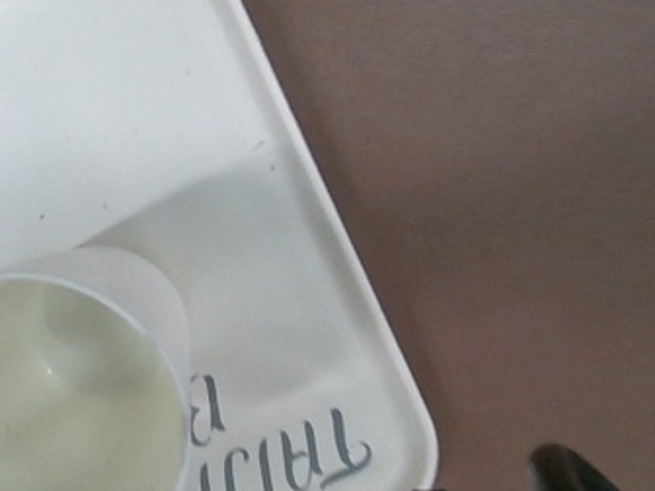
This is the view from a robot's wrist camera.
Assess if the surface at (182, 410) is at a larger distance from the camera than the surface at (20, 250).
No.
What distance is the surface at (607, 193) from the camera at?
Looks like 25.6 cm.
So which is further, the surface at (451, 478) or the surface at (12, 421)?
The surface at (451, 478).
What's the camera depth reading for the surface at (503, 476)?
Its depth is about 27.4 cm.
